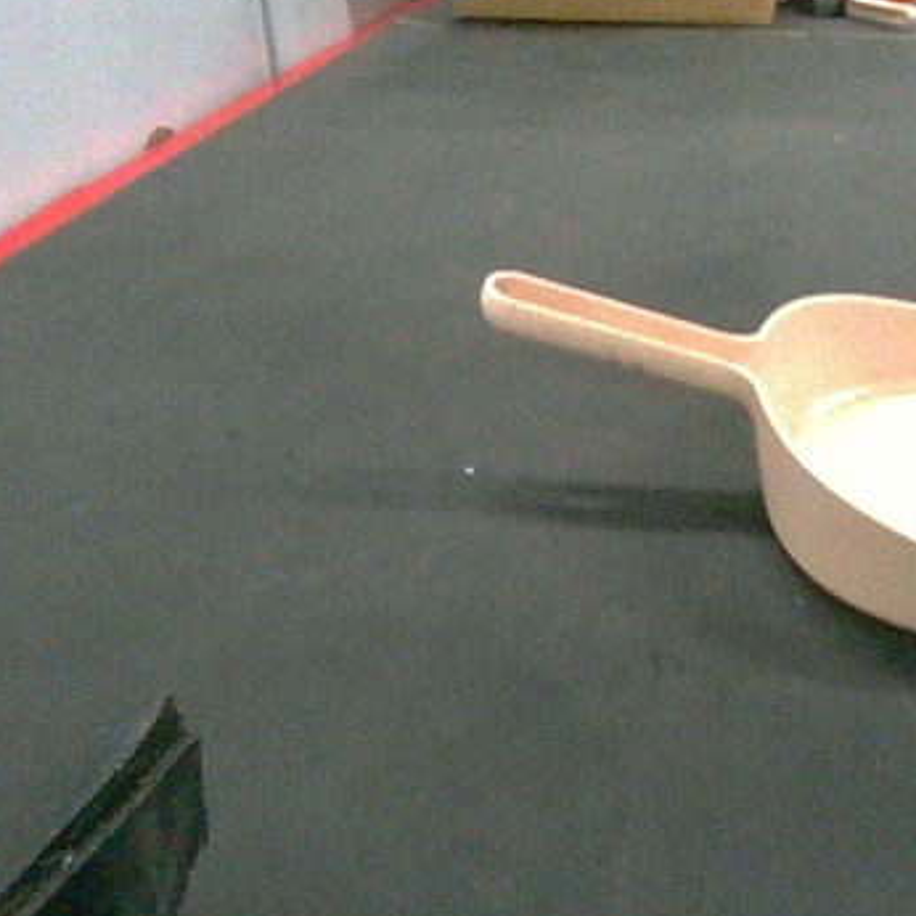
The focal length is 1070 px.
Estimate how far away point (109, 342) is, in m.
0.71
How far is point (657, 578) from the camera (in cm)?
45.0
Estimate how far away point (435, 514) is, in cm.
50.5
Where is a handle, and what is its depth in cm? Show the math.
Pixel: (533, 308)
Edges: (483, 294), (746, 368)
Size in pixels = √((746 - 483)² + (368 - 294)²) = 273 px
True size ≈ 12.1 cm
Distance from the camera = focal length × true size / size in pixels = 1070 × 12.1 / 273 = 47.4 cm
